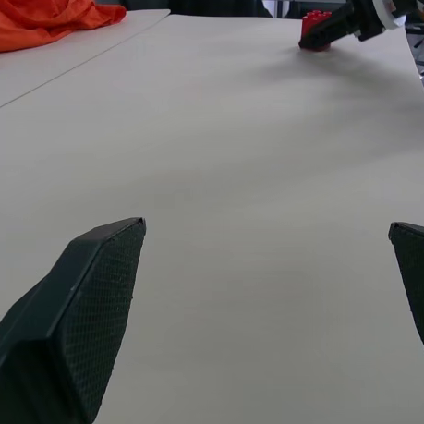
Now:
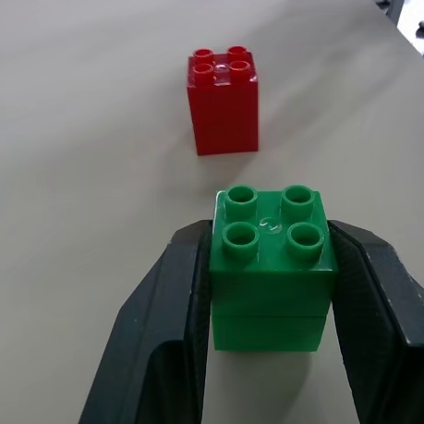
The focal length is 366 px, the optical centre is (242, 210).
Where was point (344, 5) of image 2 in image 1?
[403, 114]
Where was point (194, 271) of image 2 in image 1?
on the gripper
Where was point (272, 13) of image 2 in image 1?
[331, 111]
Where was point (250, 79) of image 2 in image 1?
moved
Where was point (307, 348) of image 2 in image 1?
out of view
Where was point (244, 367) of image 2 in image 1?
out of view
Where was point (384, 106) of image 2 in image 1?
hidden
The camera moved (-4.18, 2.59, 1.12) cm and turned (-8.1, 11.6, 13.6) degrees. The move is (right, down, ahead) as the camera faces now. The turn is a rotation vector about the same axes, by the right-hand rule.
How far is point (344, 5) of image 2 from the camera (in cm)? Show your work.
Same point in image 1: (403, 114)
Lens distortion: small
With the camera's turn undone = (403, 114) rotated by (8.1, -11.6, -13.6) degrees = (295, 37)
Parallax in x = 295 − 344 = -49 px
Pixels from centre = 295 − 242 = 53 px
Depth = (focal length × move right − pixels from centre × move ahead) / parallax = (366 × (-4.18) − 53 × 1.12) / (-49) = (-1529.88 − 59.36) / (-49) = -1589.24 / (-49) = 32.4 cm
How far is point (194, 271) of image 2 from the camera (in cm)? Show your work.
Same point in image 1: it moves with the camera, so can't triangulate
Depth ≈ 7.2 cm
